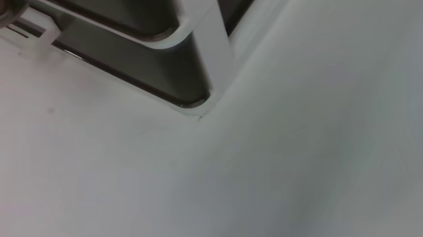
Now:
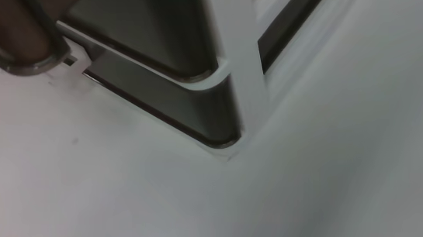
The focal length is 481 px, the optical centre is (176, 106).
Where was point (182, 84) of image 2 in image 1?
[146, 44]
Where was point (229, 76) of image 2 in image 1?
[191, 34]
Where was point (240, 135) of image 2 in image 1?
[209, 94]
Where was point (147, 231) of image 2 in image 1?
[124, 191]
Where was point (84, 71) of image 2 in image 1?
[54, 42]
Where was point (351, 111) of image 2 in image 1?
[313, 65]
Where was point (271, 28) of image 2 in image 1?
out of view
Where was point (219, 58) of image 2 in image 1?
[179, 16]
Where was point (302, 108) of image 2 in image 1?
[267, 66]
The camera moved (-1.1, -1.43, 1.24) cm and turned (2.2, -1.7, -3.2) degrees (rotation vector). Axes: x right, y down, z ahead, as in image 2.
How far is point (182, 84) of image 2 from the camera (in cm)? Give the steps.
Same point in image 1: (146, 44)
Lens distortion: small
With the camera's turn undone = (146, 44) rotated by (-2.2, 1.7, 3.2) degrees = (163, 62)
Parallax in y = 62 − 84 = -22 px
Pixels from centre = 62 − 106 = -44 px
Depth = (focal length × move down − pixels from centre × move ahead) / parallax = (481 × (-1.43) − (-44) × 1.24) / (-22) = (-687.83 − (-54.56)) / (-22) = -633.27 / (-22) = 28.8 cm
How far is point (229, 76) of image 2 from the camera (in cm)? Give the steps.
Same point in image 1: (191, 34)
Lens distortion: small
With the camera's turn undone = (191, 34) rotated by (-2.2, 1.7, 3.2) degrees = (209, 54)
Parallax in y = 54 − 76 = -22 px
Pixels from centre = 54 − 106 = -52 px
Depth = (focal length × move down − pixels from centre × move ahead) / parallax = (481 × (-1.43) − (-52) × 1.24) / (-22) = (-687.83 − (-64.48)) / (-22) = -623.35 / (-22) = 28.3 cm
